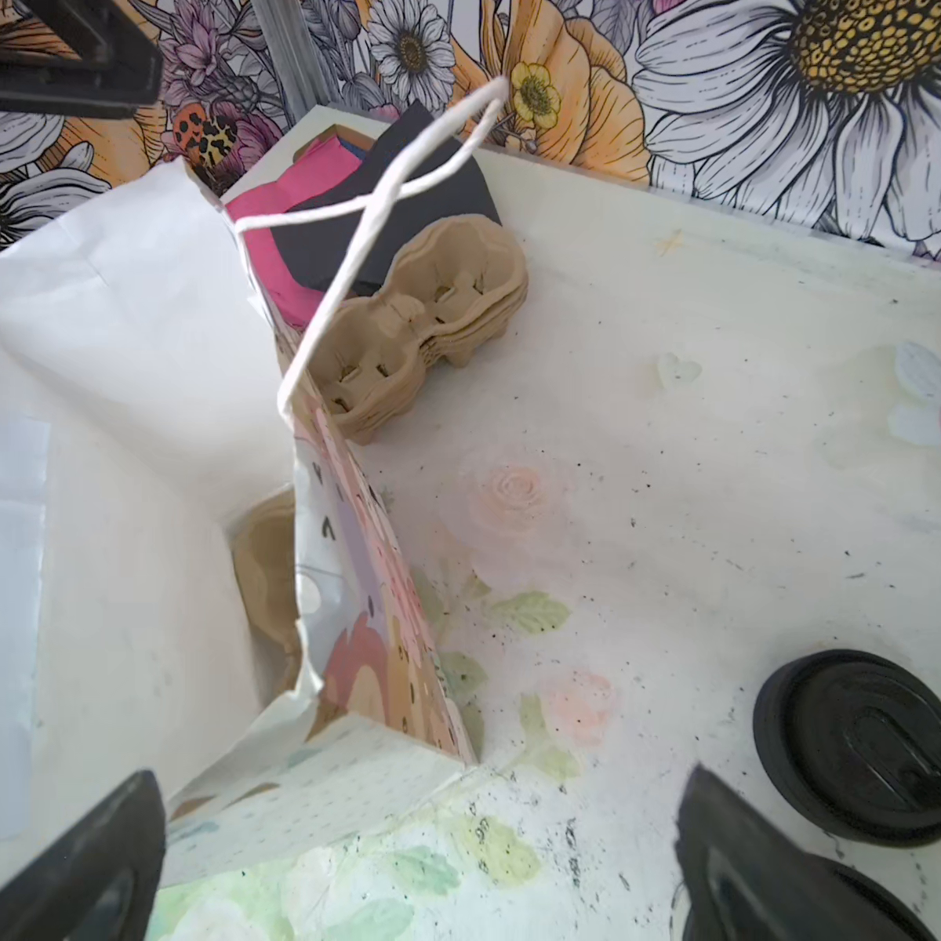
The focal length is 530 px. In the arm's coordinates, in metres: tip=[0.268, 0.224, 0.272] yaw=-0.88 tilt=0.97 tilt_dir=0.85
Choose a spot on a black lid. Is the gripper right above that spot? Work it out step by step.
Black lid: at (855, 733)
Spot straight below the gripper: (512, 794)
Offset right in the picture ~ 0.179 m
Offset up in the picture ~ 0.025 m
Picture right, in the arm's axes = (cos(yaw), sin(yaw)) = (cos(-0.88), sin(-0.88)) = (0.637, -0.771)
Picture up, in the arm's axes = (-sin(yaw), cos(yaw)) = (0.771, 0.637)
Move = offset right * picture right + offset up * picture up = 0.179 * (0.637, -0.771) + 0.025 * (0.771, 0.637) = (0.133, -0.122) m
New position = tip + move = (0.268, 0.224) + (0.133, -0.122) = (0.401, 0.102) m
Length of the move = sqrt(0.133**2 + (-0.122)**2) = 0.180 m
Lined up (within 0.02 m)? 0.180 >= 0.02, so no
